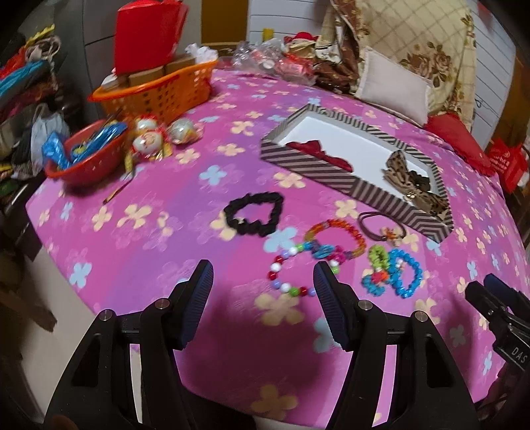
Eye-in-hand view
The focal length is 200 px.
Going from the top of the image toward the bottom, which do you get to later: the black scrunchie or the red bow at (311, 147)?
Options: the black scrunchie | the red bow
the black scrunchie
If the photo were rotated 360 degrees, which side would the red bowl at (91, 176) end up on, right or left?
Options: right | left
left
